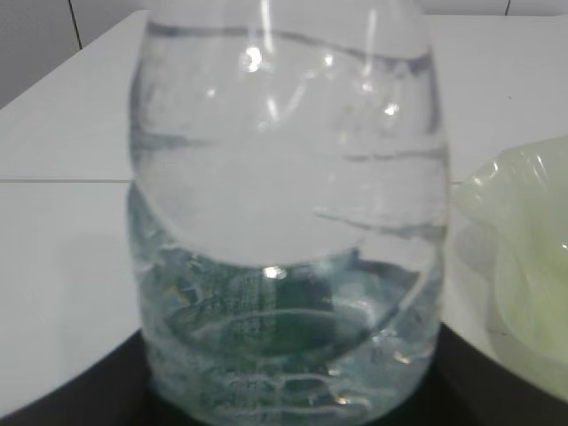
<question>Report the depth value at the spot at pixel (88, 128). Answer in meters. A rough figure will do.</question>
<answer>0.38 m from the camera.</answer>
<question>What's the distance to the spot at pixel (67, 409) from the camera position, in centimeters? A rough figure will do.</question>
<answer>The spot at pixel (67, 409) sits about 7 cm away.</answer>
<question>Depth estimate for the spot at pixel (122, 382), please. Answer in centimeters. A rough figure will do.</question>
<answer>Somewhere near 7 cm.</answer>
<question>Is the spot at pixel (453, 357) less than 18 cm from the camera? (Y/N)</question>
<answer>Y</answer>
